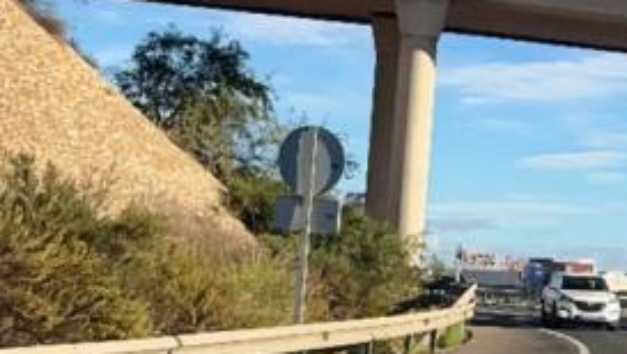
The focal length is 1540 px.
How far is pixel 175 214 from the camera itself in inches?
1147

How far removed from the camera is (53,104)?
119 ft

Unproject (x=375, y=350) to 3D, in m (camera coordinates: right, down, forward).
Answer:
(0.94, 2.64, 23.44)

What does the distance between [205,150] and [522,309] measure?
25.2 m

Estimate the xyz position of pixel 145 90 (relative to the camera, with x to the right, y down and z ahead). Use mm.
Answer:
(-5217, -2704, 48921)

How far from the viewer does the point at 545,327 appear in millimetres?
41420

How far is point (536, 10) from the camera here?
38834 mm

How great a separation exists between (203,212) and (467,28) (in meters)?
13.2

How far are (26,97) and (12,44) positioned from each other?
2.18m

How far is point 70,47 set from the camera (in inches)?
1661

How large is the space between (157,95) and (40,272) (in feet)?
116

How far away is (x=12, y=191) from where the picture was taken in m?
15.9

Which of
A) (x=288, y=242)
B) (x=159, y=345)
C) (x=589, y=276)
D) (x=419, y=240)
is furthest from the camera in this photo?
(x=589, y=276)

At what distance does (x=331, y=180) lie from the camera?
63.3ft

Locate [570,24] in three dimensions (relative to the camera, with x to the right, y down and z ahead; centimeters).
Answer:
(700, -417, 4143)

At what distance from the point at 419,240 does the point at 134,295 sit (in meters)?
17.0

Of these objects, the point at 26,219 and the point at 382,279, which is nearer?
the point at 26,219

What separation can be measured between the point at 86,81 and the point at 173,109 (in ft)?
30.2

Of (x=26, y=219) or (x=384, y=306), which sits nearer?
(x=26, y=219)

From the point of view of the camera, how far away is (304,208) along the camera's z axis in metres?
19.2

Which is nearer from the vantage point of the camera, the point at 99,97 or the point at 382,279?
the point at 382,279

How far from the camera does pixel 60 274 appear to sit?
45.6ft

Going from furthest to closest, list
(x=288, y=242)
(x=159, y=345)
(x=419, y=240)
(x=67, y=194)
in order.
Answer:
(x=419, y=240) > (x=288, y=242) > (x=67, y=194) > (x=159, y=345)
